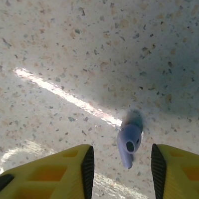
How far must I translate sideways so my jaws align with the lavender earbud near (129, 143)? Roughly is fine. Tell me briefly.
Probably 4 millimeters right.

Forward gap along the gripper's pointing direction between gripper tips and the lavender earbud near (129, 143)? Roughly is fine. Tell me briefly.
13 millimeters or so.

